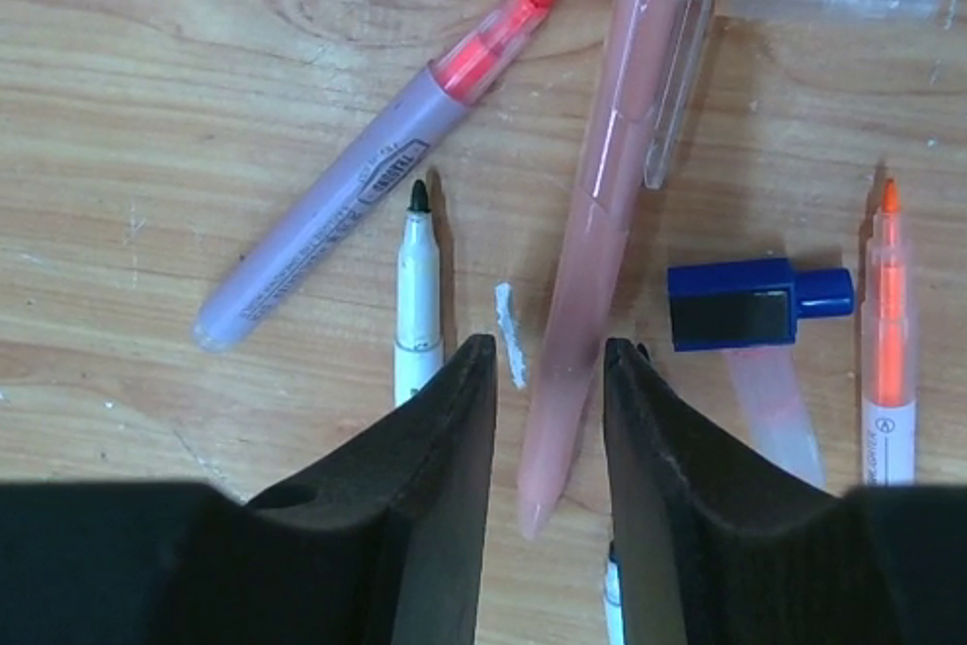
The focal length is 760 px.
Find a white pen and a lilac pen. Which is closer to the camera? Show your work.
White pen: at (419, 335), depth ~ 15.3 cm
Lilac pen: at (450, 86), depth ~ 12.6 cm
Comparison: 12.6 < 15.3
Answer: lilac pen
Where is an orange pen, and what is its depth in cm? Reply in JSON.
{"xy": [887, 311], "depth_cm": 13.7}
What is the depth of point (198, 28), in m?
0.138
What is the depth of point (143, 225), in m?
0.159
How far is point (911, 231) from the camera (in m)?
0.138
